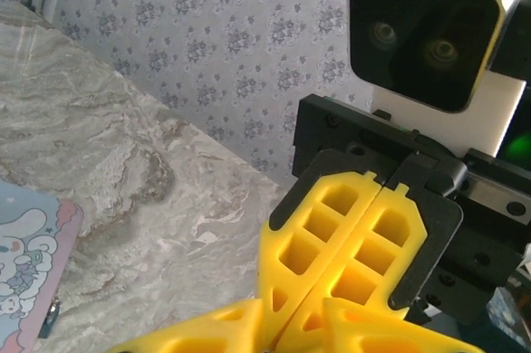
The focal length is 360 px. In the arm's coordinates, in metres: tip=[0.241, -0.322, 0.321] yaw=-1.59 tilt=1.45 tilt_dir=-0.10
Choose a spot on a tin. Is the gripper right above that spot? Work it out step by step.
Tin: at (20, 275)
Going straight down, the gripper lands at: (288, 315)
Offset right in the picture ≈ -0.097 m
Offset up in the picture ≈ 0.121 m
Picture right, in the arm's axes = (cos(yaw), sin(yaw)) = (cos(-1.59), sin(-1.59)) = (-0.019, -1.000)
Picture up, in the arm's axes = (-sin(yaw), cos(yaw)) = (1.000, -0.019)
Move = offset right × picture right + offset up × picture up = -0.097 × (-0.019, -1.000) + 0.121 × (1.000, -0.019) = (0.123, 0.095) m
Goal = tip + move = (0.241, -0.322) + (0.123, 0.095) = (0.364, -0.227) m
Length of the move = √(0.123² + 0.095²) = 0.155 m
Lined up (within 0.02 m)? 0.155 ≥ 0.02, so no
